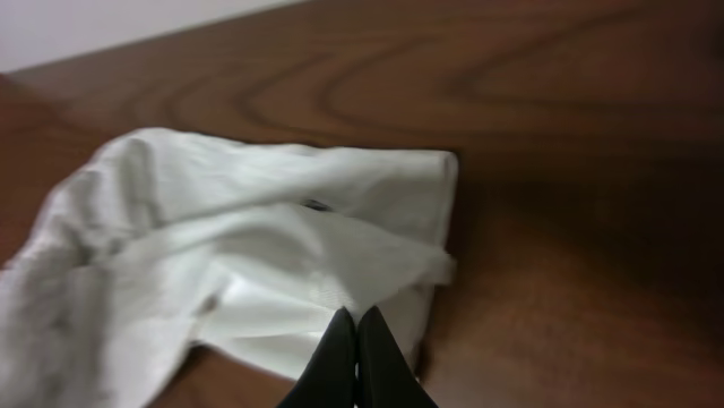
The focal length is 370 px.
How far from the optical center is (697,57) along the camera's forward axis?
186 millimetres

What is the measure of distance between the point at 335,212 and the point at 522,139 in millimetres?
124

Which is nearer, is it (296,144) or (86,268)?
(296,144)

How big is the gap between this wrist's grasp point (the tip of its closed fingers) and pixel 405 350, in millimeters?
121

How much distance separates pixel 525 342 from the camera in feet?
0.606

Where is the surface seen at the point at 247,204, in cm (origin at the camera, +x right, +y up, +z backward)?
(-8.7, -0.2, -28.8)

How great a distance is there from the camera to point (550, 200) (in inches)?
7.80

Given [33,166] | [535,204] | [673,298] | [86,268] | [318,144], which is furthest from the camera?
[33,166]

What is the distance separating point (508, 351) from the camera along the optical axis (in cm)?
18.7

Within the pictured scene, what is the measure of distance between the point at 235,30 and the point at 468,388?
382 millimetres

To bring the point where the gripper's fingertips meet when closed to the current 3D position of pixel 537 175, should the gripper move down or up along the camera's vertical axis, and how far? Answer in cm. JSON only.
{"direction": "up", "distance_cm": 5.0}

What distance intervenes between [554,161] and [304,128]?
182 millimetres

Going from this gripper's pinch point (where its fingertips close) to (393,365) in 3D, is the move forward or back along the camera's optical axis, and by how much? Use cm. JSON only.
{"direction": "back", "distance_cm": 3.1}

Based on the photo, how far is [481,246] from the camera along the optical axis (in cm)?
20.8

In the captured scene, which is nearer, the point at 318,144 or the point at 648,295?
the point at 648,295

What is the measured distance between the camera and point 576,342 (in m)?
0.175

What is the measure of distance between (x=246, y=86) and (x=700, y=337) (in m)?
0.357

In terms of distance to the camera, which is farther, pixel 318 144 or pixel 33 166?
pixel 33 166

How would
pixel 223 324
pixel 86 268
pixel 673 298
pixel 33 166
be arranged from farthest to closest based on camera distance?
pixel 33 166 → pixel 86 268 → pixel 223 324 → pixel 673 298

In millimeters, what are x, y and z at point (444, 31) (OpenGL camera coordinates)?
(61, 122, -260)

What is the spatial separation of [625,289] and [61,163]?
1.985ft

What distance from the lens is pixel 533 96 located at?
21.8 centimetres

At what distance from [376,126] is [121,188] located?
254 mm

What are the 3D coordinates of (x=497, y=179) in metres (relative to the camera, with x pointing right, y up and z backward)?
(0.081, 0.013, -0.214)

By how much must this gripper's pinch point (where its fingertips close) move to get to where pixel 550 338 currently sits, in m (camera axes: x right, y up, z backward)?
(0.095, -0.032, -0.085)

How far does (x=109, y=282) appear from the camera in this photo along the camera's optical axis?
12.60 inches

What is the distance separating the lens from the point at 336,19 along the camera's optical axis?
12.37 inches
